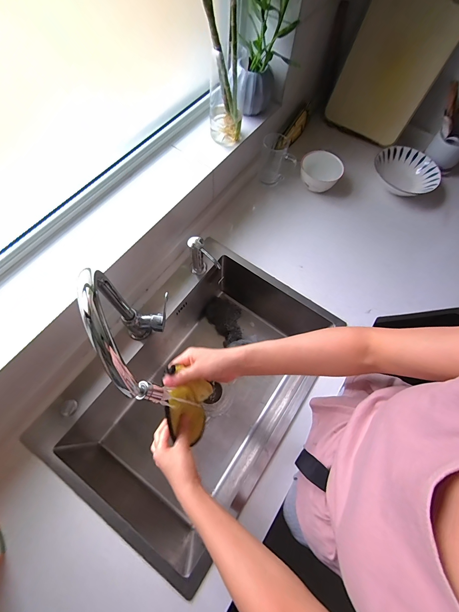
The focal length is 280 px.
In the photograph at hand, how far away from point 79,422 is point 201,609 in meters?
0.486

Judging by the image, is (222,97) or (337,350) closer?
(337,350)

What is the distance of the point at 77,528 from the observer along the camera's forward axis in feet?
1.748

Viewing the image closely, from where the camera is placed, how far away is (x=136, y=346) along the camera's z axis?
700 mm

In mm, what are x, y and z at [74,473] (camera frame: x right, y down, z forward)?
(-315, 341, 567)

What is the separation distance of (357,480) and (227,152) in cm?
76.1

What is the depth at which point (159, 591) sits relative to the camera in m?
0.493

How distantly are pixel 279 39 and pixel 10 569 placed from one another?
1243 mm

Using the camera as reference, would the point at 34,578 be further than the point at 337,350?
Yes

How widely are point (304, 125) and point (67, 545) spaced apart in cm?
128.8

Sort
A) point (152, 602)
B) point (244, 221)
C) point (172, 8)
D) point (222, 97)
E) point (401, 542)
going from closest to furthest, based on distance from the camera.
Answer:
point (401, 542) → point (152, 602) → point (172, 8) → point (222, 97) → point (244, 221)

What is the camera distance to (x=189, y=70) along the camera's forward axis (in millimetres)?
650

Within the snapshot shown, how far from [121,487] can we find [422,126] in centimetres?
135.7

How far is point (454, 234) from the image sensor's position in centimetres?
87.4

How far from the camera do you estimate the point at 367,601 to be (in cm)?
22.4

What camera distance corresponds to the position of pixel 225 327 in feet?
2.841

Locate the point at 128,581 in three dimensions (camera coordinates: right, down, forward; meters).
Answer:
(-0.181, 0.495, 0.501)

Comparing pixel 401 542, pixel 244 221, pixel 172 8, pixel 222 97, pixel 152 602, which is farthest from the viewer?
pixel 244 221

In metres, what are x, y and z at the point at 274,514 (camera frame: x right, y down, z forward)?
(0.089, 0.416, 0.555)

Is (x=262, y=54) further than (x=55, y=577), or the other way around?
(x=262, y=54)

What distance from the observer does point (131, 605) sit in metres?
0.486

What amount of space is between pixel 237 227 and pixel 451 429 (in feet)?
3.191

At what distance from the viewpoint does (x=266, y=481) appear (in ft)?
1.948
